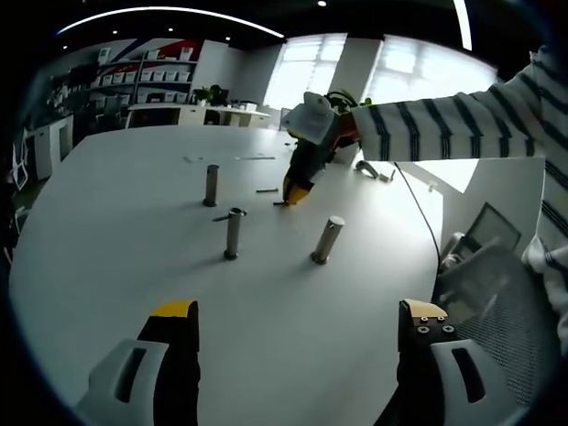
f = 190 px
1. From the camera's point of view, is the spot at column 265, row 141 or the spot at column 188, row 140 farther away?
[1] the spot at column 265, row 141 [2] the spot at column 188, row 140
1
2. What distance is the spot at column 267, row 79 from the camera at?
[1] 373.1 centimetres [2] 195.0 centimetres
1
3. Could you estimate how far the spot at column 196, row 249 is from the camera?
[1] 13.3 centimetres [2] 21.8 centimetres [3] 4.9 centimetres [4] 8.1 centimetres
2
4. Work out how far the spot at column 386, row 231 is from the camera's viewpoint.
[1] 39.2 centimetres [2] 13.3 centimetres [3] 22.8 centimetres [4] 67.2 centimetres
1
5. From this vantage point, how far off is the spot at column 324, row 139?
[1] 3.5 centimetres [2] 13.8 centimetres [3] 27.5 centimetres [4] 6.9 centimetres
3
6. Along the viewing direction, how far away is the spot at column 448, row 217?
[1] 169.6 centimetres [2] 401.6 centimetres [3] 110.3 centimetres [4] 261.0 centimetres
1
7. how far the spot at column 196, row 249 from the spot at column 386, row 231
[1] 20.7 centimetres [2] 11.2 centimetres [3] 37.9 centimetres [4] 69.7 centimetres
3
